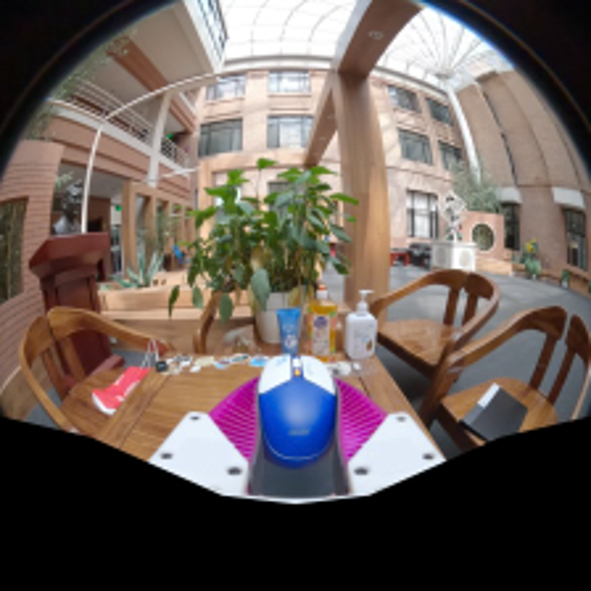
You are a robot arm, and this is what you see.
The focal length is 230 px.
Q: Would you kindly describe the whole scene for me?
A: A wooden table with a leafy potted plant, some bottles and small items stands in a bright indoor atrium with a glass roof. Wooden chairs surround the table, and brick-coloured walls with windows rise behind it. A blue and white computer mouse is in the foreground by the gripper.
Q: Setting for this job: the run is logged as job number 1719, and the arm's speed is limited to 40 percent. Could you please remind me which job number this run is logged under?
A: Job number 1719.
Q: nearer the camera? the spot at x=241, y=162 or the spot at x=225, y=127
Answer in a sentence.
A: Looking at the spot at x=241, y=162 and the spot at x=225, y=127, what sits nearer the lens is the spot at x=241, y=162.
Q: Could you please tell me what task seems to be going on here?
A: The gripper seems to be handling a blue and white computer mouse at a wooden table.
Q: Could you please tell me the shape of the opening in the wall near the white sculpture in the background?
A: It is round.
